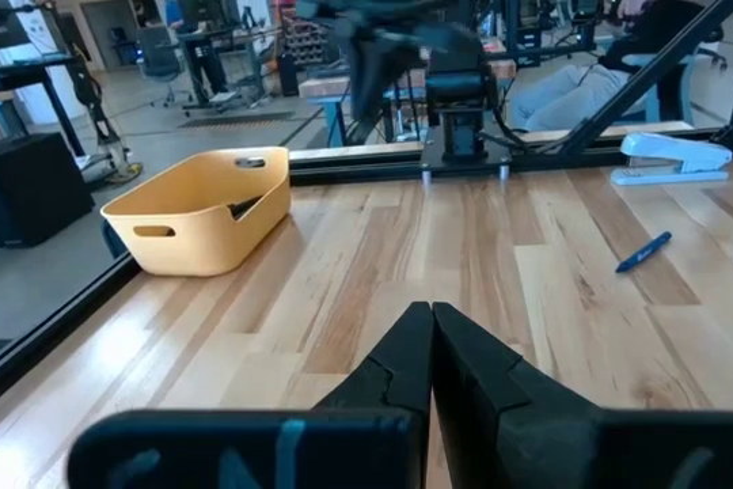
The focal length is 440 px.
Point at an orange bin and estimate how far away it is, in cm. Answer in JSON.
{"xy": [186, 238], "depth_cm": 42.7}
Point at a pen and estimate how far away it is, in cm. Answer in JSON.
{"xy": [657, 243], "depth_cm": 40.9}
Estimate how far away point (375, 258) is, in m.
0.46
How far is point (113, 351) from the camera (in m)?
0.37
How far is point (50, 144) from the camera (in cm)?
279.8
